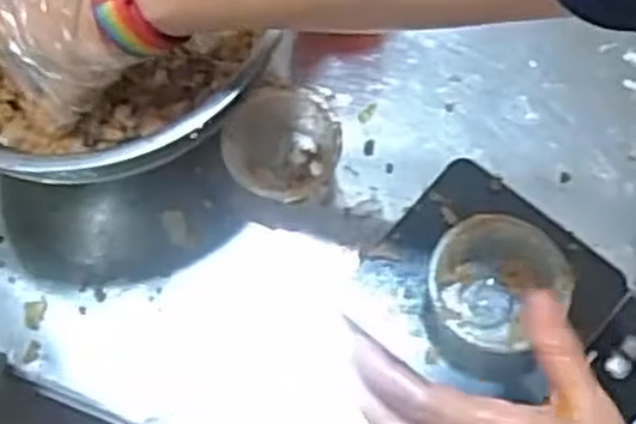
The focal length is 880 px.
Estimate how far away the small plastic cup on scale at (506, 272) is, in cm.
50.5
